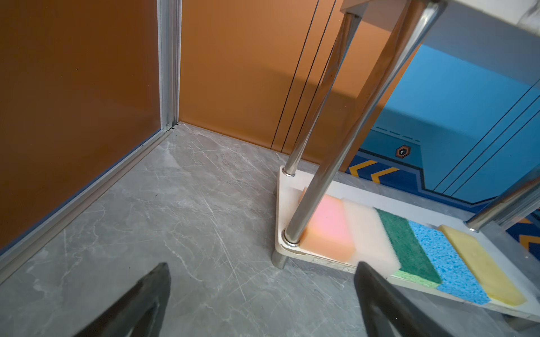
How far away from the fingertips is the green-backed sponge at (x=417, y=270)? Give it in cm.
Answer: 30.2 cm.
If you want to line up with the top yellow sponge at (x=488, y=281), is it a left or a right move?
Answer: Right.
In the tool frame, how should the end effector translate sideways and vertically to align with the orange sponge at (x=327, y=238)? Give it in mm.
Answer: Right: 91 mm, then down: 113 mm.
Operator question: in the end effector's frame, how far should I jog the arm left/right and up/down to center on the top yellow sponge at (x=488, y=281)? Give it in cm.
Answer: Right: 35.5 cm, then down: 19.7 cm.
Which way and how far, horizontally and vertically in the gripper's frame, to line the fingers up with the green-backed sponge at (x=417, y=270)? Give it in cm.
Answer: Right: 22.6 cm, then down: 16.3 cm.
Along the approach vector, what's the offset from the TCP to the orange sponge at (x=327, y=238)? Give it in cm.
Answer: 12.8 cm.
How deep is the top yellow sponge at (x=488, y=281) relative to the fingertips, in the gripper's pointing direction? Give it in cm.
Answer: 12.3 cm.
